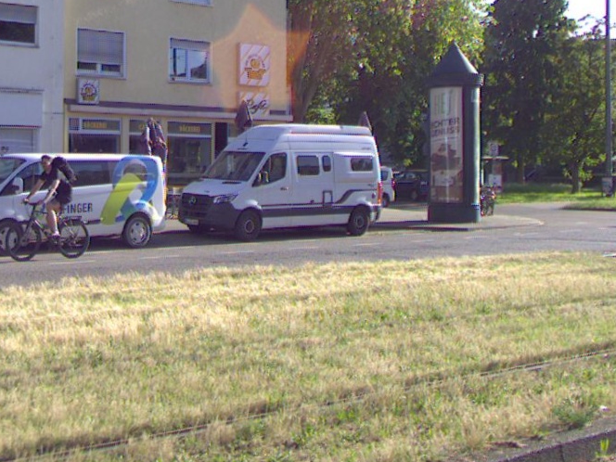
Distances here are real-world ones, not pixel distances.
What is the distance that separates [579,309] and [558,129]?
52942mm

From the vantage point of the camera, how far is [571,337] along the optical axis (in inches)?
301

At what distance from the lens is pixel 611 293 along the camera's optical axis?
33.7ft

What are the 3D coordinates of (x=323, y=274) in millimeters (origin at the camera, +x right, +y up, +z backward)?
(139, -483, -11131)

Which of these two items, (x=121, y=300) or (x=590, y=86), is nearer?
(x=121, y=300)

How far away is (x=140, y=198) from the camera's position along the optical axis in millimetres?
20158

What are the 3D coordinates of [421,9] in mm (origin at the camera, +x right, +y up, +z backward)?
(5135, 9910, -44269)

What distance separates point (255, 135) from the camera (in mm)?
23134

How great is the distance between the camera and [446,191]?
29658 mm

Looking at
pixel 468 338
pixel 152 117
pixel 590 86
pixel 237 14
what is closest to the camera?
pixel 468 338

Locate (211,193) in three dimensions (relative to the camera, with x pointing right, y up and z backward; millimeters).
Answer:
(-2310, 849, -22167)

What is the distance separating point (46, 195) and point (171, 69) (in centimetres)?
1725

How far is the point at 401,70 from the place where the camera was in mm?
57356

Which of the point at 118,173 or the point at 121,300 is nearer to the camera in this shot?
the point at 121,300

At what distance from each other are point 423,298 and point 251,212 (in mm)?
13272

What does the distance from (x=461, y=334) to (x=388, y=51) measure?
50.0m

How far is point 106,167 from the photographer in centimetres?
1932

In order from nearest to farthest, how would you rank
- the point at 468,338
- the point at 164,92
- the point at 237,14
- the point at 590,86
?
1. the point at 468,338
2. the point at 164,92
3. the point at 237,14
4. the point at 590,86

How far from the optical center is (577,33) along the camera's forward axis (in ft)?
202

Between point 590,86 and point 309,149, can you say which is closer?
point 309,149

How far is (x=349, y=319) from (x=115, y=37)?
25105 mm

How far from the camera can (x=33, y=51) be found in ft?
92.3

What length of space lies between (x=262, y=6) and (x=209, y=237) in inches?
684
